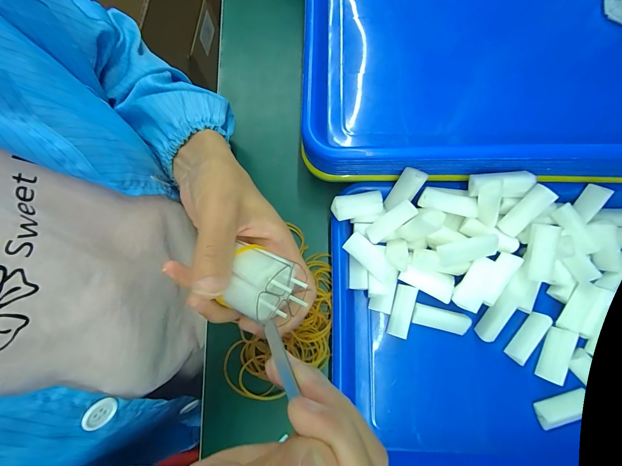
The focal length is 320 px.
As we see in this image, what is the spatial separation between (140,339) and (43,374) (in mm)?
56

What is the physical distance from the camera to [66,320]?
184 mm

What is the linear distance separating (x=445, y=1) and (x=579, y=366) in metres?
0.40

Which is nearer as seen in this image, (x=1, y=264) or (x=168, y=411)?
(x=1, y=264)

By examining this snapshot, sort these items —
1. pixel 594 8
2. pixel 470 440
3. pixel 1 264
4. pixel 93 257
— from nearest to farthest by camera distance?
pixel 1 264 < pixel 93 257 < pixel 470 440 < pixel 594 8

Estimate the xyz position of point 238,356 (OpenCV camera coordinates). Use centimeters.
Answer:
(-6.6, 11.2, 29.0)

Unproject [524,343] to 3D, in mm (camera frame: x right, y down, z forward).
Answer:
(182, 94, 273)

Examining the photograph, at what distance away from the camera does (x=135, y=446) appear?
0.26 meters

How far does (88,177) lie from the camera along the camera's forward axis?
18.6 cm

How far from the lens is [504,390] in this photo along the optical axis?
0.914ft

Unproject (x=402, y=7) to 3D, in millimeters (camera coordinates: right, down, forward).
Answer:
(112, -276, 391)

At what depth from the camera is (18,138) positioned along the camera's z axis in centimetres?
16.0

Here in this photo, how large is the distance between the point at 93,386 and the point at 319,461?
162 millimetres

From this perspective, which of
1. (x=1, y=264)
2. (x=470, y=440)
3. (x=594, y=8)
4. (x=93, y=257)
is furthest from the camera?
(x=594, y=8)

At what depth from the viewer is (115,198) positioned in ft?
0.69

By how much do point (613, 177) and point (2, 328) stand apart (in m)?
0.45

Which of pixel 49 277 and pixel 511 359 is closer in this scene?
pixel 49 277

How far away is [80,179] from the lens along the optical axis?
0.19 m

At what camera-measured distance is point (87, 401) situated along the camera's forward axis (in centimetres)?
19.3

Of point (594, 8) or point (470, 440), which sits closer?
point (470, 440)

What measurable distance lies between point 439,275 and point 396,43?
13.36 inches

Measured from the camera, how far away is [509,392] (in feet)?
0.91
